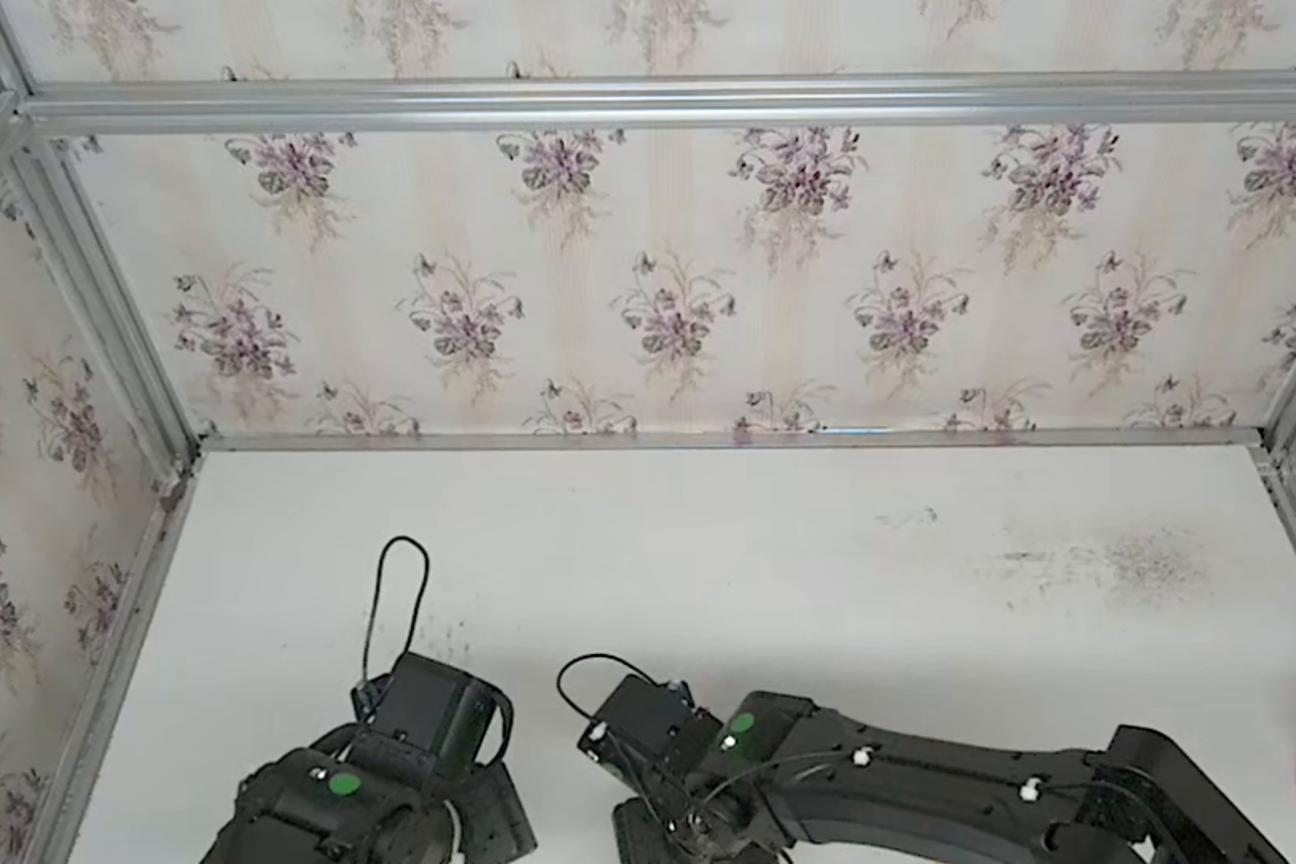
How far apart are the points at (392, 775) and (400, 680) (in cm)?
5.3
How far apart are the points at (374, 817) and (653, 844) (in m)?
0.281
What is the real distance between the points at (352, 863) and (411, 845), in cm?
4.9
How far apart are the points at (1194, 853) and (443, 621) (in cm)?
71.6
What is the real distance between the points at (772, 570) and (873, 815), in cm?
54.2
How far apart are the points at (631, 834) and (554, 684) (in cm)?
13.4
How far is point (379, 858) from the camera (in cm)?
57.5
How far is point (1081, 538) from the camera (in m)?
1.152
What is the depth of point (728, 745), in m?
0.669
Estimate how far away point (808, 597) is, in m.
1.095
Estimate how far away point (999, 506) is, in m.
1.177
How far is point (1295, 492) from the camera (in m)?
1.254
